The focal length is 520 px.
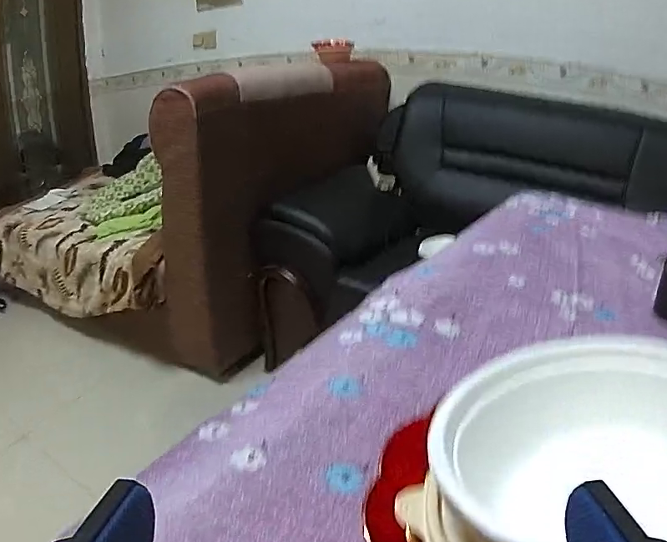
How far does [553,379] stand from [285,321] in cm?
135.1

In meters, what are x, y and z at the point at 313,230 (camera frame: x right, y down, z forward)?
(-0.055, -0.110, 1.406)

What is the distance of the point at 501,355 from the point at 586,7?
165.5 cm

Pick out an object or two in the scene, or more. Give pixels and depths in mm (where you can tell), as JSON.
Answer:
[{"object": "white bowls", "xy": [610, 443], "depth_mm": 204}, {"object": "cream-coloured dish", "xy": [452, 527]}]

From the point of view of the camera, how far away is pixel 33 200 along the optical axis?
236.2 centimetres

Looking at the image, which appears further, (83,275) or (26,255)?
(26,255)

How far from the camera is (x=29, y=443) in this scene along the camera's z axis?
1.355 metres

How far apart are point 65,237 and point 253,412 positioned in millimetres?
1828

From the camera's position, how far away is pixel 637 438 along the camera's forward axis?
0.201 meters

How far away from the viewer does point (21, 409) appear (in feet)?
4.941

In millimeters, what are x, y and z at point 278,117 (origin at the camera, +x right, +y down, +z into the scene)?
(-163, -452, 1457)

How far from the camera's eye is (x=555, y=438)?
214mm

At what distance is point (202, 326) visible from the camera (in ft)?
4.971

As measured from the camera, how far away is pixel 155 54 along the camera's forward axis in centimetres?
262.5

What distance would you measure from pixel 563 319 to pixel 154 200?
5.890 feet

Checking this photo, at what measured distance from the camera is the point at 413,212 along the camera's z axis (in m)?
1.666

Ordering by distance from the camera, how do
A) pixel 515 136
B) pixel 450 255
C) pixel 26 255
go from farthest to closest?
pixel 26 255 > pixel 515 136 > pixel 450 255

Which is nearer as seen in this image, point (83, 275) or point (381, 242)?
point (381, 242)
